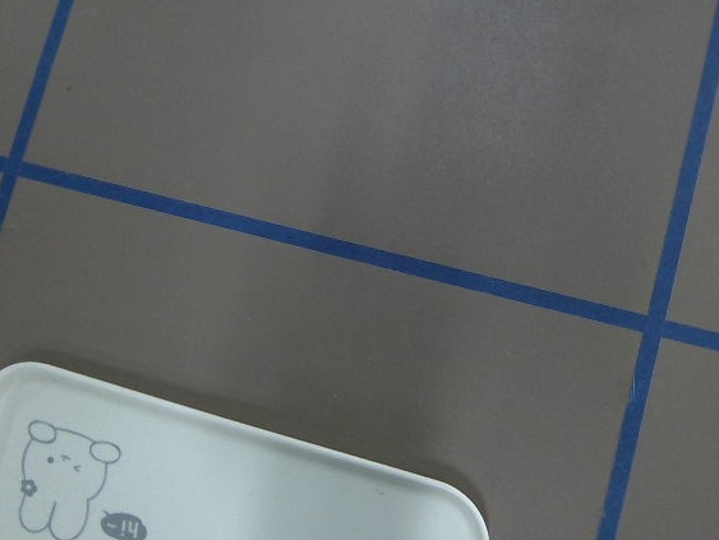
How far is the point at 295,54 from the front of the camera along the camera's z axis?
367mm

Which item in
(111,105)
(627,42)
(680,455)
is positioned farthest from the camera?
(111,105)

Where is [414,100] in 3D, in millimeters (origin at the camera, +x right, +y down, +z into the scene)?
(33, -103, 357)

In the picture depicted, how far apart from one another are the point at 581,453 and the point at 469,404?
68 millimetres

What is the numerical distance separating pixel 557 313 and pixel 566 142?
10.2 centimetres

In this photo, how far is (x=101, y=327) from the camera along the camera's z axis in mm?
365

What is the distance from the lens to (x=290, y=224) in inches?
14.13

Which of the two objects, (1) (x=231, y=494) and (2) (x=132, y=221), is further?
(2) (x=132, y=221)

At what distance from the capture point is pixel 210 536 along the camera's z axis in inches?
13.61

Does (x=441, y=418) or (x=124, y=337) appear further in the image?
(x=124, y=337)

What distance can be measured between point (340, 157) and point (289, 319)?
10.3 centimetres

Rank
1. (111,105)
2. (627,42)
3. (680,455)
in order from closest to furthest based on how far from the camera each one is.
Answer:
(680,455) < (627,42) < (111,105)

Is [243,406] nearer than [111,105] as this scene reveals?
Yes

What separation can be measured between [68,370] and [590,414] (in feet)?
1.02

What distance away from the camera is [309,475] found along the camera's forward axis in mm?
342

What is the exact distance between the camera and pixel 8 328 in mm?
371

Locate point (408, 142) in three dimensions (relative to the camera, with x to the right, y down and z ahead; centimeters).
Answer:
(2.9, -7.7, 35.6)

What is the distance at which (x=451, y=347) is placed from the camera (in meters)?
0.34

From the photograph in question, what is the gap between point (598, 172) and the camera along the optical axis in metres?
0.34

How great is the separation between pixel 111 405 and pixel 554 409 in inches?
10.27

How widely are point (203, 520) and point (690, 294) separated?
0.31 metres

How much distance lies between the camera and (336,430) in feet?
1.14

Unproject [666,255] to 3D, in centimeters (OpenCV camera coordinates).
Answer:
(17.7, -0.8, 33.5)
